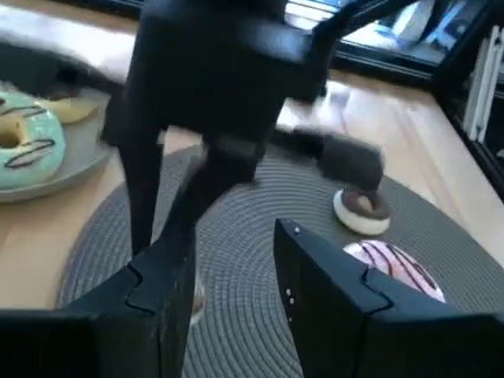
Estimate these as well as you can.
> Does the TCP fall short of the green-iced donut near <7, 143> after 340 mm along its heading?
no
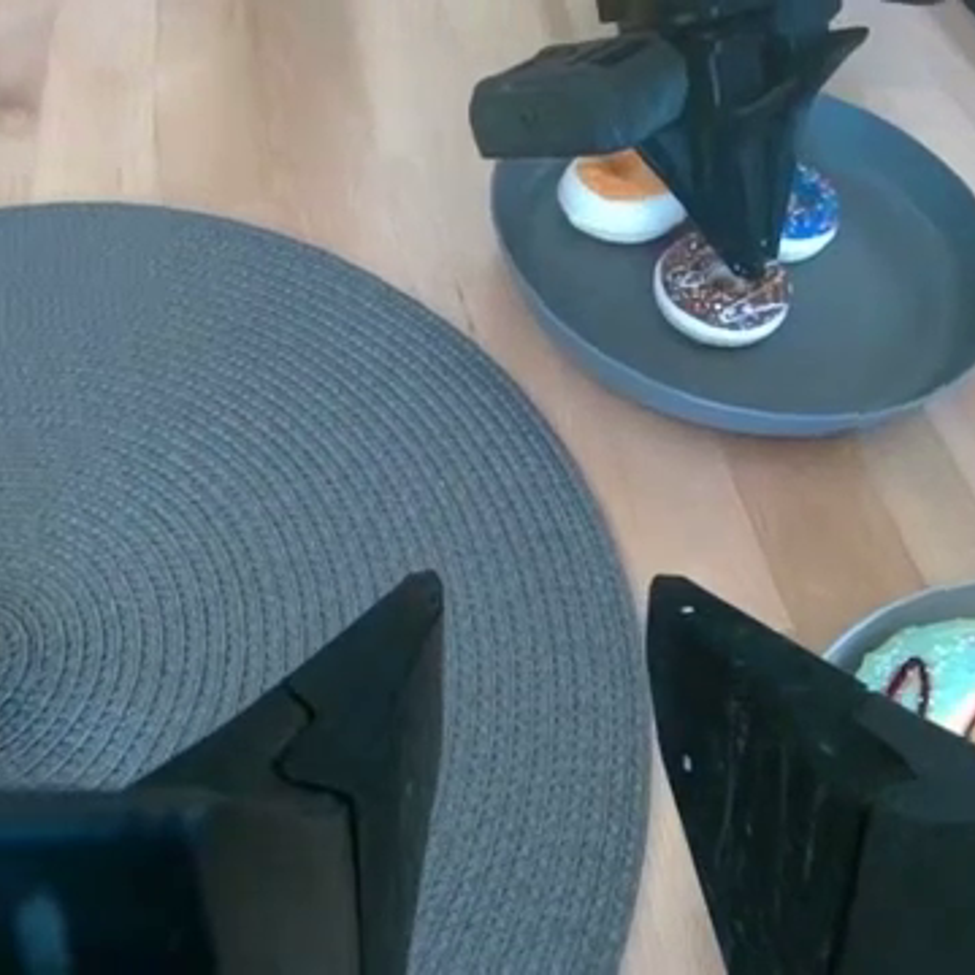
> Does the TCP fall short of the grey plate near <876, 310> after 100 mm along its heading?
yes
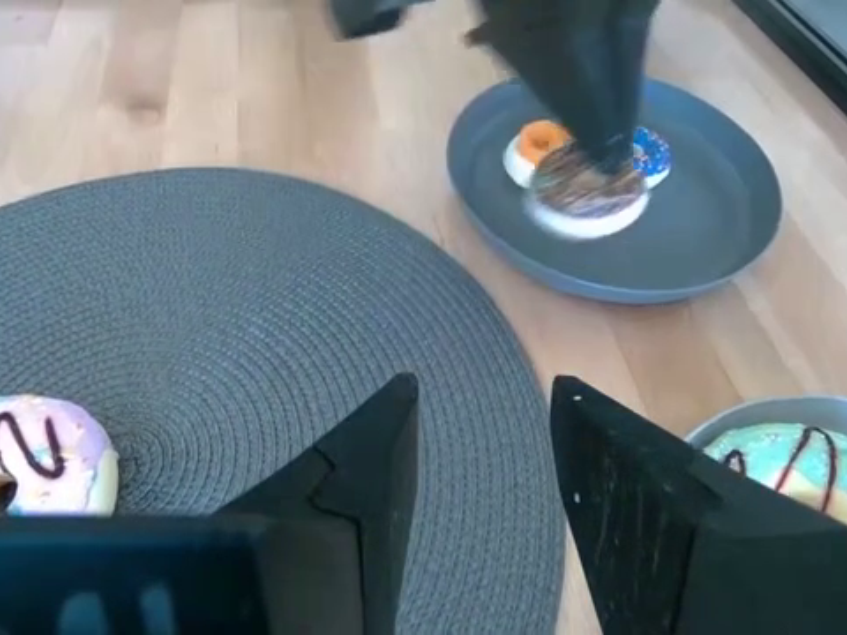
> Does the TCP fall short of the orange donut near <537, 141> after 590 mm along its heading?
no
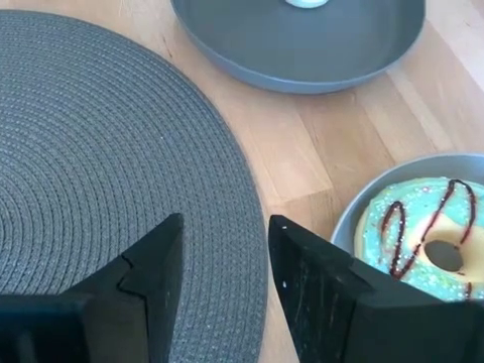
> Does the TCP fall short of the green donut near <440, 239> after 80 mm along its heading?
no
